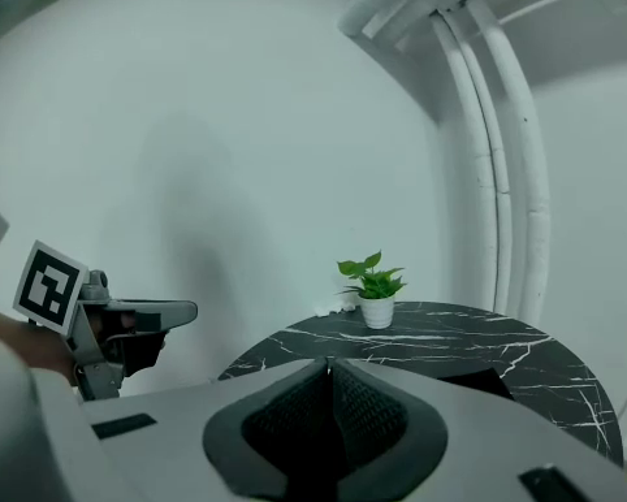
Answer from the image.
[request] How much extra depth does the spot at (465, 211) have over the spot at (320, 260) in cm?
[reply] Around 12.7 centimetres deeper.
[request] Roughly how far is the spot at (321, 178) from the spot at (474, 193) in the actual scene in cm?
[reply] They're about 72.5 centimetres apart.
[request] Checking: how far is the spot at (474, 193) from my camera right now in cm?
[reply] Looks like 74.4 centimetres.
[request] Depth reading at the spot at (344, 317) in cm?
[reply] Maybe 63.0 centimetres.
